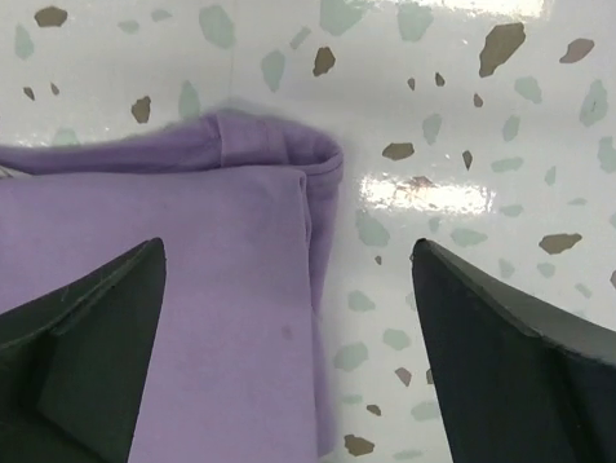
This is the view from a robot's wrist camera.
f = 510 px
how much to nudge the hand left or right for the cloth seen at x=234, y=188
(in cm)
Left by 2.2 cm.

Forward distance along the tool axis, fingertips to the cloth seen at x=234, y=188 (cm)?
Roughly 5.0 cm.

